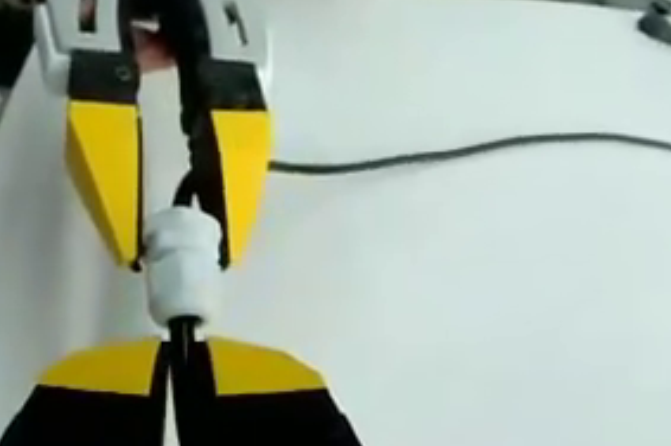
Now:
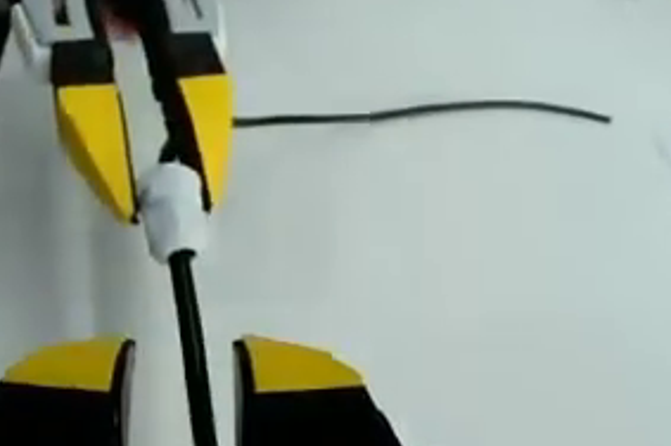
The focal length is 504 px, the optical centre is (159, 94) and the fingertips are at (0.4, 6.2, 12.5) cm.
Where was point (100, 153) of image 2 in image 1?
[107, 182]
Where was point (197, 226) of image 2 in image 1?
[208, 285]
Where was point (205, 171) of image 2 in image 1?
[227, 220]
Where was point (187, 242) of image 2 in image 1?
[192, 304]
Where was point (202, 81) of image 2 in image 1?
[239, 117]
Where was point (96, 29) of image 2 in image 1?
[124, 42]
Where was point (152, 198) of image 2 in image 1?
[160, 245]
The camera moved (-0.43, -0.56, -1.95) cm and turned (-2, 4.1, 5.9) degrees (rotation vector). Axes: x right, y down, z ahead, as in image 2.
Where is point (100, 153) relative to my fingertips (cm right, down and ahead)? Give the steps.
Same point in image 1: (107, 182)
Lens distortion: small
Without the rotation = (107, 182) rotated by (2, -4.1, -5.9) degrees = (79, 171)
Disparity in x = 79 − 100 = -21 px
Pixels from centre = 79 − 159 = -80 px
Depth = (focal length × move right − pixels from centre × move ahead) / disparity = (504 × (-0.43) − (-80) × (-1.95)) / (-21) = (-216.72 − 156) / (-21) = -372.72 / (-21) = 17.7 cm
Right of the camera = (x − centre x) × depth / focal length = (100 − 159) × 17.7 / 504 = -2.1 cm
Down from the camera = (y − centre y) × depth / focal length = (153 − 94) × 17.7 / 504 = 2.1 cm
Offset = (right, down, depth) − fingertips = (-2.1, 2.1, 17.7) − (0.4, 6.2, 12.5) = (-2.5, -4.1, 5.2) cm
If I closed now, would that point be between the fingertips? no
